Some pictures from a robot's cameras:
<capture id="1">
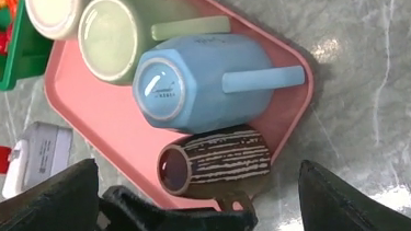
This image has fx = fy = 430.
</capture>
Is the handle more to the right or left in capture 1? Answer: Right
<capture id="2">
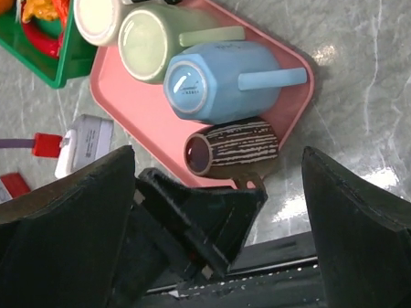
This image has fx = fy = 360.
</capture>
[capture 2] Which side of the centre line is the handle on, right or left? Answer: Right
